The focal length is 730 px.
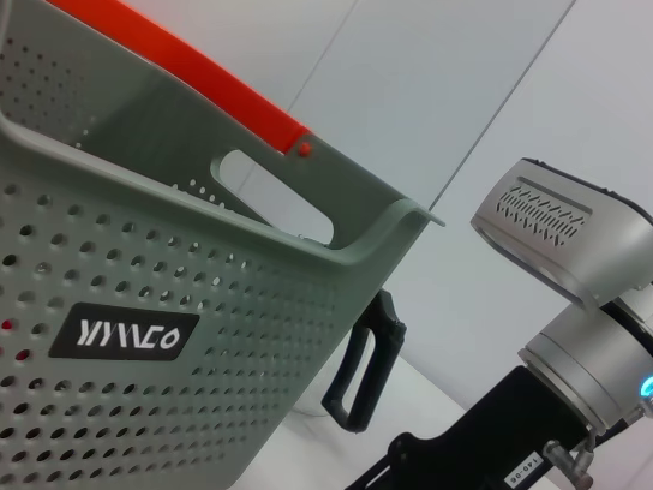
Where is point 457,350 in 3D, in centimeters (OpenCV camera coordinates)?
(17.1, 13.7, 95.2)

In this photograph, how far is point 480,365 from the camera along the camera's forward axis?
93.7cm

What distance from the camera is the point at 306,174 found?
456 millimetres

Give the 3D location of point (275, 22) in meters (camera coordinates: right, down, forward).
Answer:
(-0.040, -0.174, 0.578)

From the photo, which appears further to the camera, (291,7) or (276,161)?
(291,7)

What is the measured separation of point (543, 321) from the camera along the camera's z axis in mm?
906

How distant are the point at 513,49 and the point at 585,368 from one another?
62.7 cm

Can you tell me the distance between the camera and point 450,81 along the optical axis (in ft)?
2.69

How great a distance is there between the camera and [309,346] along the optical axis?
1.167 ft

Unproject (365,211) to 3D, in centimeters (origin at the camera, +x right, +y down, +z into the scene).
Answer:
(2.3, -1.9, 42.4)

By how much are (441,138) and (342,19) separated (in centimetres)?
27.8

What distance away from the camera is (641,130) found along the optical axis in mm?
873

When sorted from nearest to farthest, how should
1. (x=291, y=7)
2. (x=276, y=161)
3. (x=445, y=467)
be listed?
(x=445, y=467)
(x=276, y=161)
(x=291, y=7)

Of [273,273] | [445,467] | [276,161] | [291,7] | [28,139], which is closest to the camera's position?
[28,139]

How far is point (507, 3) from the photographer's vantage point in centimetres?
81.6

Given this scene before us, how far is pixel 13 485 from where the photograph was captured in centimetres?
25.6

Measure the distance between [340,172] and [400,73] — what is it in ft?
1.08

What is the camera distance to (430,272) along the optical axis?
97.9 centimetres

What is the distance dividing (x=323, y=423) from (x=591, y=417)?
29.3 cm

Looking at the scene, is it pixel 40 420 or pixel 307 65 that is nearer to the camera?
pixel 40 420

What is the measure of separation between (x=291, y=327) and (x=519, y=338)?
2.116 ft

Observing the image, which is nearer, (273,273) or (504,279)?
(273,273)

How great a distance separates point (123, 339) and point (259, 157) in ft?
0.80
